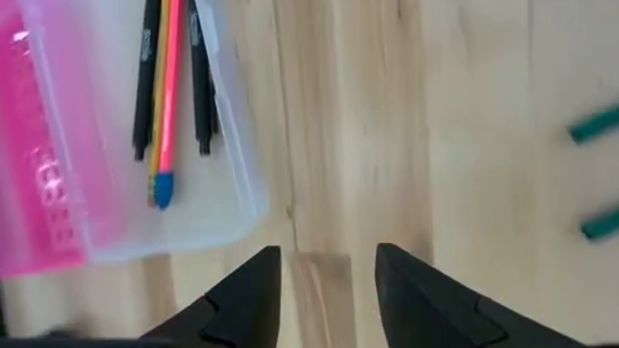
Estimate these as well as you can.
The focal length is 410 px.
Input: What lateral offset separates the yellow marker located at 158,145 from the gripper's fingertips in meters? Number only. Use signs: + is left.
Output: 0.096
Input: Given the gripper's current pointing direction, how far ahead of the fingertips is the black pen located at 144,110 in meters? Number only.
Output: 0.164
Input: The pink pencil located at 163,185 sideways from the fingers: how far in meters? Number only. Count left as positive.
Output: 0.093
Input: Would the jaws have to travel up or down in the wrist-cam image to be aimed directly at the black pen located at 144,110?
Output: up
Input: What depth does the camera see the yellow marker located at 158,145 at in meters? Number only.
Output: 0.256
Input: Whether the black pen located at 144,110 is to the gripper's right. True or false?
Output: false
Input: How far in front of the end effector tip, along its axis, is the pink pencil located at 163,185 in meters? Number only.
Output: 0.147
